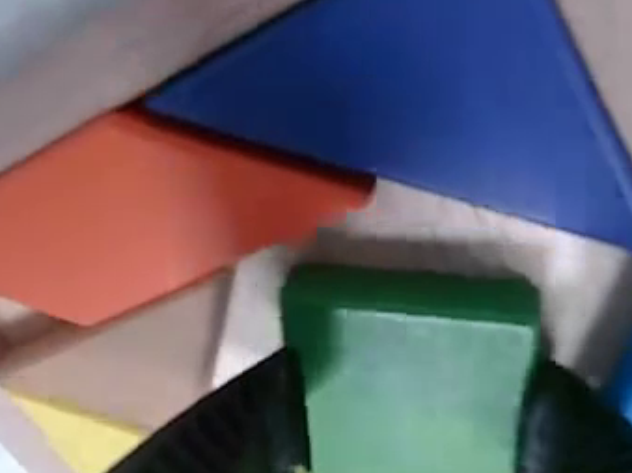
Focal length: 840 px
The green square at pixel <412, 390> has a depth from the camera of 12.9 centimetres.
Measured from the camera, the large blue triangle at pixel <468, 90> is 10.0 centimetres away.
The z-distance from the camera to the orange parallelogram at pixel <125, 209> is 12.3 centimetres.
The additional distance from the camera to the spot at pixel <142, 403>, beyond the spot at pixel <584, 343>, is 2.3 centimetres.
The estimated distance from the green square at pixel <412, 390> to the orange parallelogram at pixel <125, 209> is 5.1 centimetres.
